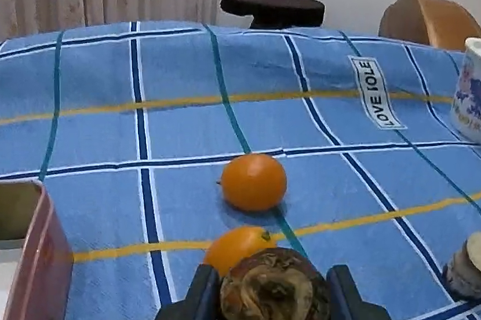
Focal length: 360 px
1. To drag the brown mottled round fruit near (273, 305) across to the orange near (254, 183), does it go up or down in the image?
up
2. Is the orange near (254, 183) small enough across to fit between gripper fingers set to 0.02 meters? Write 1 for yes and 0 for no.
0
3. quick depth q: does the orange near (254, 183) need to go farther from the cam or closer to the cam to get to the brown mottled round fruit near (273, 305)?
closer
